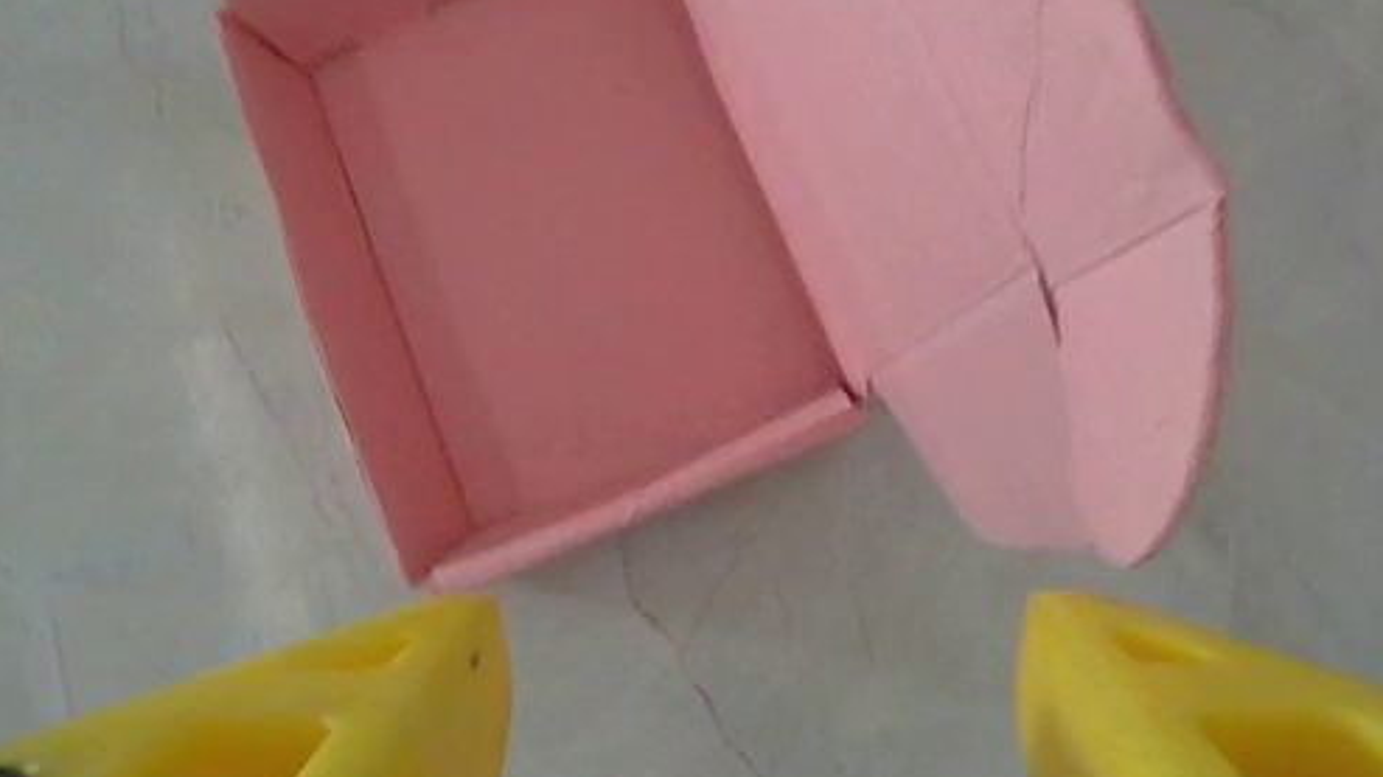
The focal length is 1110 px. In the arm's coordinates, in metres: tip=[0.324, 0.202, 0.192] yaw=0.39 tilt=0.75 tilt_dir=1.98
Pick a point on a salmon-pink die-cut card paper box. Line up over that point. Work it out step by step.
Salmon-pink die-cut card paper box: pixel (542, 164)
Where the gripper would land: (770, 597)
Offset right in the picture ≈ -0.060 m
Offset up in the picture ≈ 0.110 m
Picture right, in the arm's axes = (cos(yaw), sin(yaw)) = (cos(0.39), sin(0.39)) = (0.925, 0.380)
Picture up, in the arm's axes = (-sin(yaw), cos(yaw)) = (-0.380, 0.925)
Move = offset right × picture right + offset up × picture up = -0.060 × (0.925, 0.380) + 0.110 × (-0.380, 0.925) = (-0.097, 0.079) m
Goal = tip + move = (0.324, 0.202) + (-0.097, 0.079) = (0.227, 0.281) m
Length of the move = √((-0.097)² + 0.079²) = 0.125 m
Lined up before moving (within 0.02 m)? 0.125 ≥ 0.02, so no
